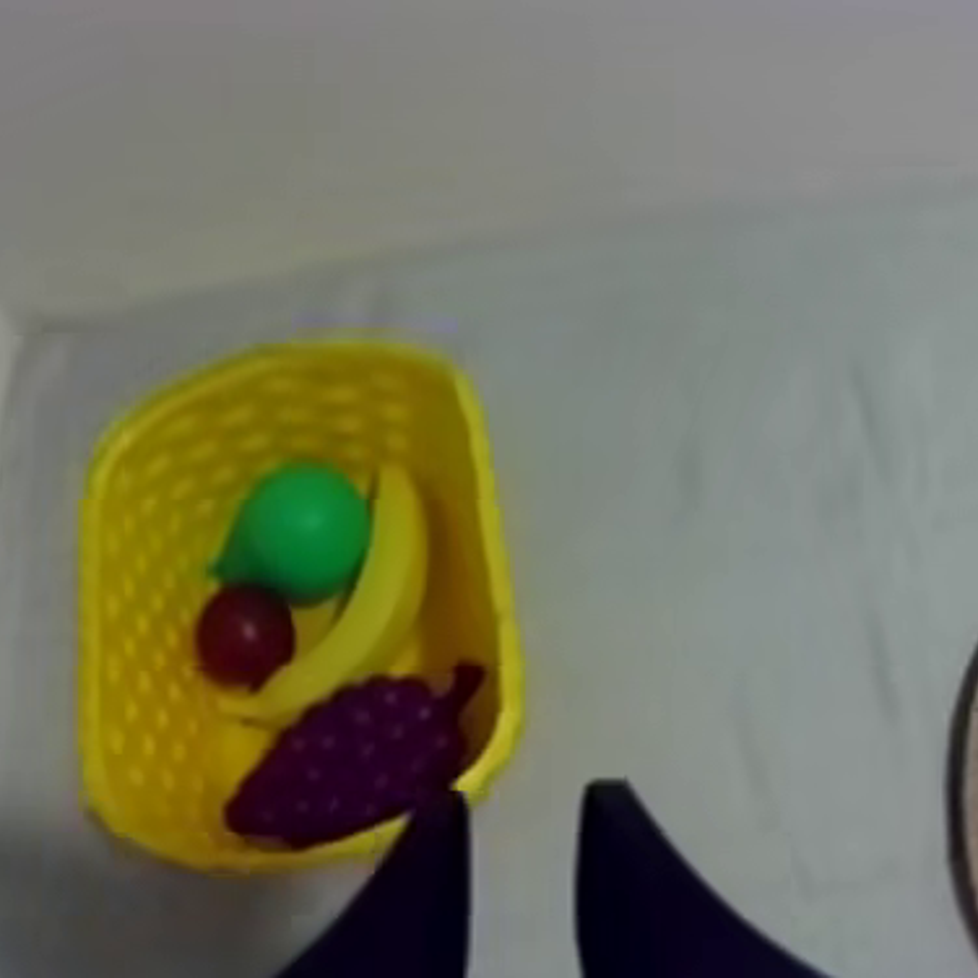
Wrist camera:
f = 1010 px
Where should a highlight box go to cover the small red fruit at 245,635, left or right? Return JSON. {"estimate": "left"}
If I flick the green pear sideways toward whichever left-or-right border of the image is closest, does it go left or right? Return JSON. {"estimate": "left"}
